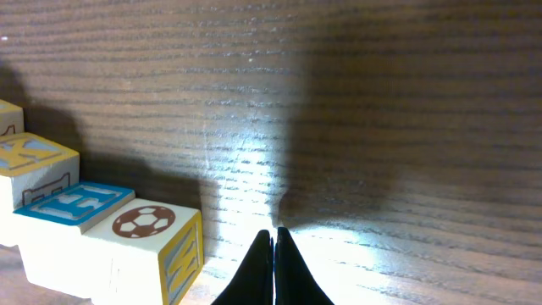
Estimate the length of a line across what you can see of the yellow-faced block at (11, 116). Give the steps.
True size ~ 1.3 cm
Edges: (11, 104), (11, 134)
Apparent size = 134 - 104 = 30 px
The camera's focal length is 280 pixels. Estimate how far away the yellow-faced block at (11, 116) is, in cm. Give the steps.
Depth = focal length * true size / apparent size = 280 * 1.3 / 30 = 12.1 cm
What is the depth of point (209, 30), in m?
0.09
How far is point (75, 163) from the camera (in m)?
0.12
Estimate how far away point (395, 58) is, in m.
0.08
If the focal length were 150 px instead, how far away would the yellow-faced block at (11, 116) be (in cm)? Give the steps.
Depth = focal length * true size / apparent size = 150 * 1.3 / 30 = 6.5 cm
